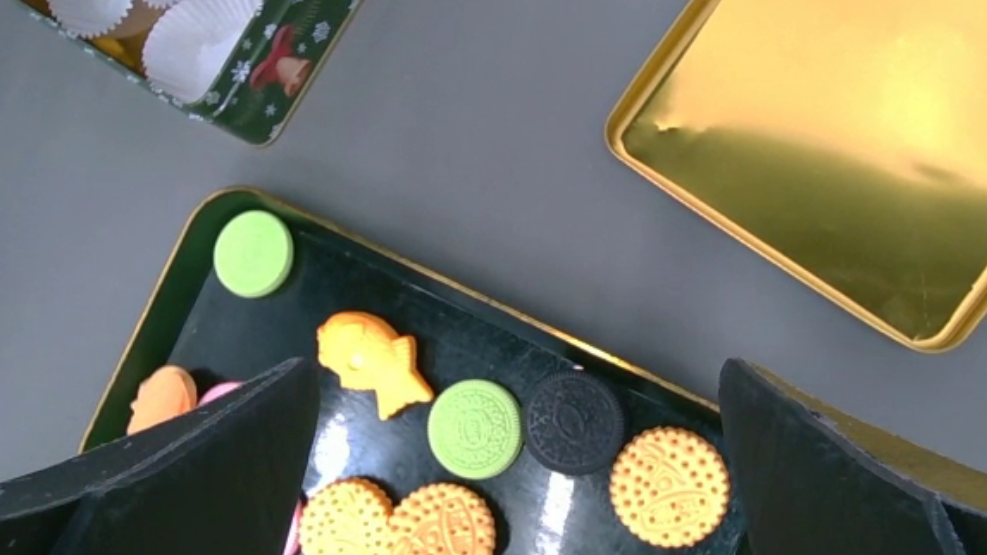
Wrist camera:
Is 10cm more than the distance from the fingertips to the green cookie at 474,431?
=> No.
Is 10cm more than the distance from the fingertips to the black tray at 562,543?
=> No.
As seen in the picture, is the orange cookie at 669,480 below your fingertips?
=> Yes.
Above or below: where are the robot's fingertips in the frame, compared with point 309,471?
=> Above.
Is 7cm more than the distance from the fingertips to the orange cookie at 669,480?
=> No.
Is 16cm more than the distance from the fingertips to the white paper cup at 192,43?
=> No.
